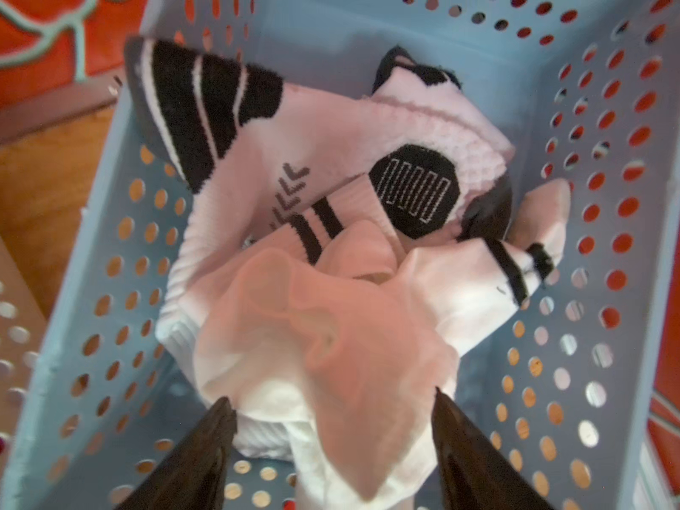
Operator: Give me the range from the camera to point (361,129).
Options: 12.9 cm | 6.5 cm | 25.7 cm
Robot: 12.9 cm
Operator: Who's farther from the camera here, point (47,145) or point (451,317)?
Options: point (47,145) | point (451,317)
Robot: point (47,145)
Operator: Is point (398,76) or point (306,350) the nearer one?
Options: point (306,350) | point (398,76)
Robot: point (306,350)
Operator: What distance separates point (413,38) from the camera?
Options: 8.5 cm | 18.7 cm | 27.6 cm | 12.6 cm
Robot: 18.7 cm
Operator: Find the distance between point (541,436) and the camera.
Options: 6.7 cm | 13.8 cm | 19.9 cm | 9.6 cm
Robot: 13.8 cm
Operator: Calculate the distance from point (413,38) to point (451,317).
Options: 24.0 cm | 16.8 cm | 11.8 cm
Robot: 16.8 cm
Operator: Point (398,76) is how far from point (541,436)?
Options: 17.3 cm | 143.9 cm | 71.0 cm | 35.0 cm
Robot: 17.3 cm
